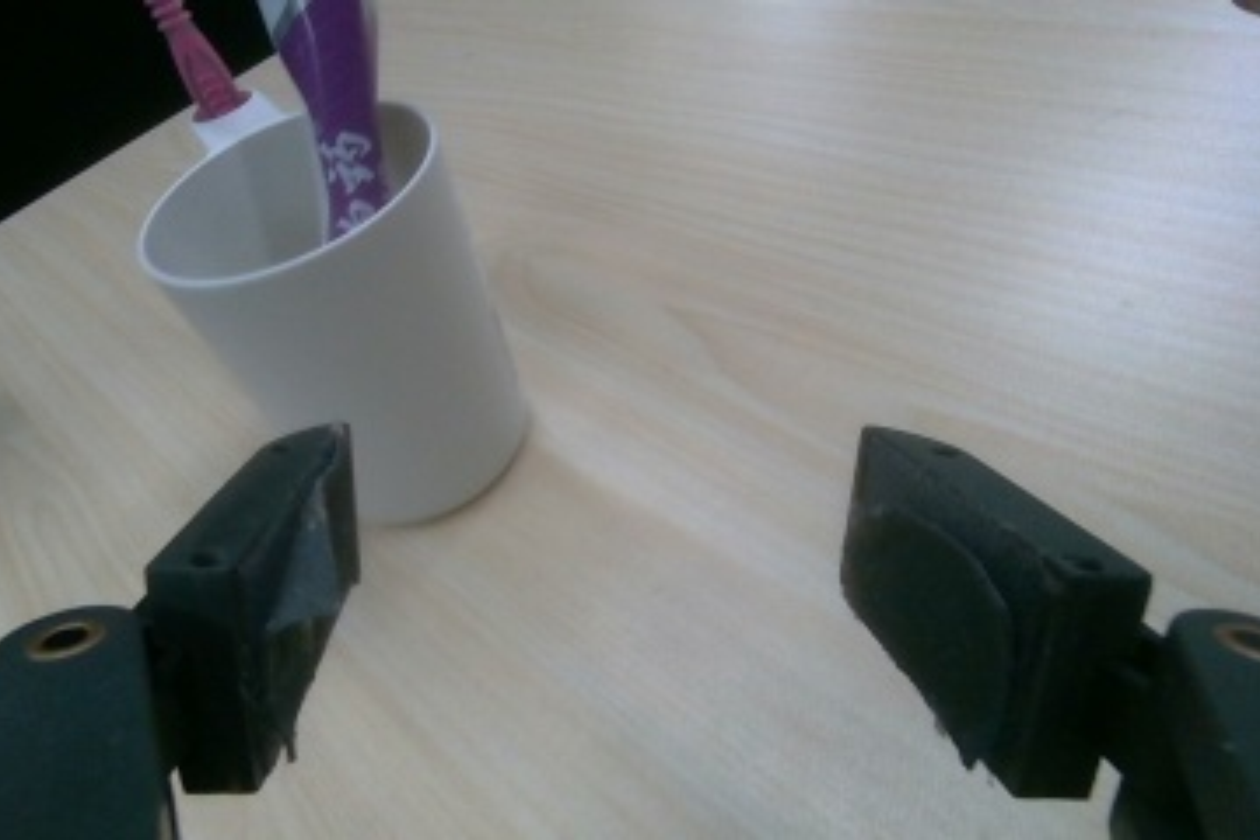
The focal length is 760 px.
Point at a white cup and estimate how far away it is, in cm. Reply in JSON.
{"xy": [348, 323], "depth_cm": 16.9}
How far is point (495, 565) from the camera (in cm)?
21.1
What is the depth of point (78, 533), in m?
0.263
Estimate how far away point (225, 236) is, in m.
0.205
